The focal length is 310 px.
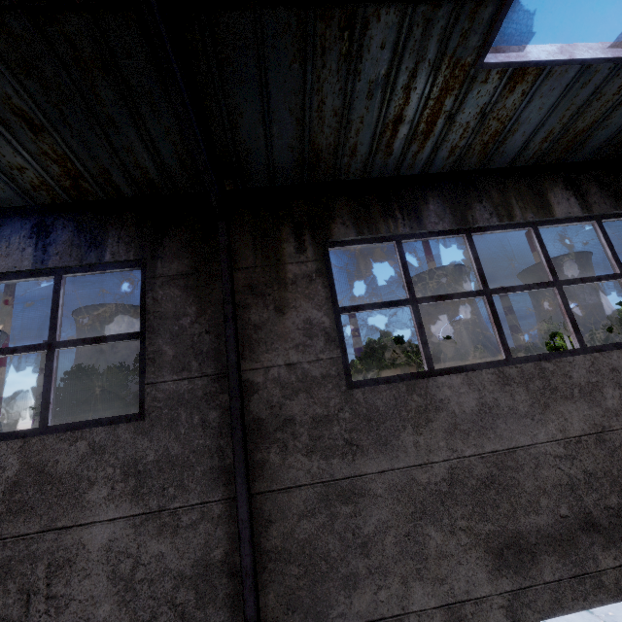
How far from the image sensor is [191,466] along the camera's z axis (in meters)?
3.50

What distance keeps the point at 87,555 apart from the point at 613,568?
5659 mm

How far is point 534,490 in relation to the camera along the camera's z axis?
363 cm

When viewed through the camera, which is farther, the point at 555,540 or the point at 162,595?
the point at 555,540

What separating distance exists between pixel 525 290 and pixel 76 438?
607 centimetres

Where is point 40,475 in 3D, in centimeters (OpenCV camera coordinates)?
(-294, 179, 338)

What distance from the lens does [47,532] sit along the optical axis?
323 centimetres

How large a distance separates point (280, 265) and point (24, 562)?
4.18 meters

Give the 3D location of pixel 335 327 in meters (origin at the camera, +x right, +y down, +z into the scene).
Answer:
(0.33, 0.21, 4.08)

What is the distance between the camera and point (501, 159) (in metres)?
4.91

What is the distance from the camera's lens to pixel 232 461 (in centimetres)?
354

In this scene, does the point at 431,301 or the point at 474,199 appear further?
the point at 474,199

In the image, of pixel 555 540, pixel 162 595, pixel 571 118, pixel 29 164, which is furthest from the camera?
pixel 571 118

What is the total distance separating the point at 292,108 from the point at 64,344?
3996 millimetres

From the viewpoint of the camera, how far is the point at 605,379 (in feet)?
13.4

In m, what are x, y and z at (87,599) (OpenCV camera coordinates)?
(-2.21, 2.86, 3.09)

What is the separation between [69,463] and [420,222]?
5.39m

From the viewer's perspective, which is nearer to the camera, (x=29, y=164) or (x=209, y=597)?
(x=209, y=597)

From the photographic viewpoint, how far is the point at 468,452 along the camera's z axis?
12.2ft

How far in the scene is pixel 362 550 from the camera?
335 cm

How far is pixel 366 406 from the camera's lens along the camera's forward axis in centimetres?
380

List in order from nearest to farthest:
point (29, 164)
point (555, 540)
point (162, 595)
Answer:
point (162, 595) < point (555, 540) < point (29, 164)

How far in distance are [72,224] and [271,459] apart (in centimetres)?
412
